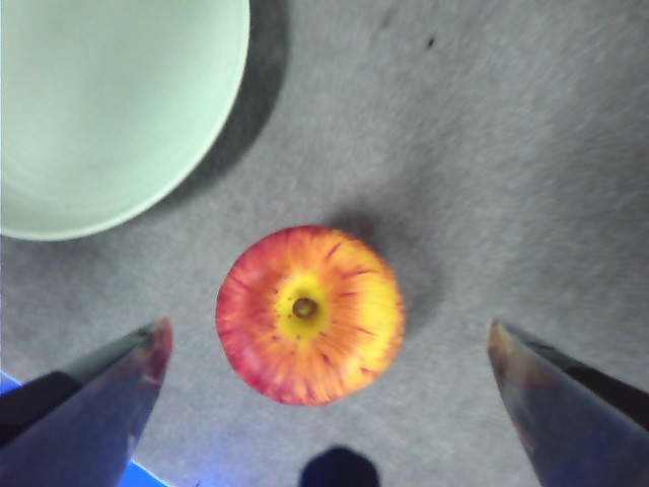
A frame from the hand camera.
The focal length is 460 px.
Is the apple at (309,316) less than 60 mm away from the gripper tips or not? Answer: Yes.
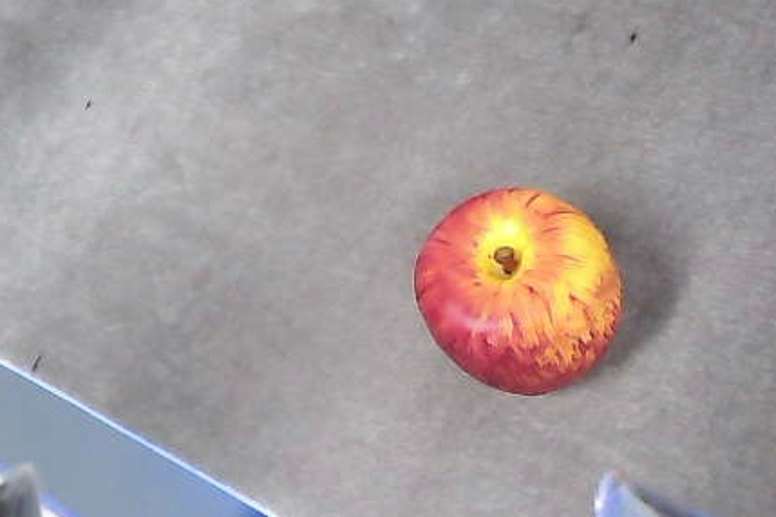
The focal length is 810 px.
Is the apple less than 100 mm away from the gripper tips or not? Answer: No.
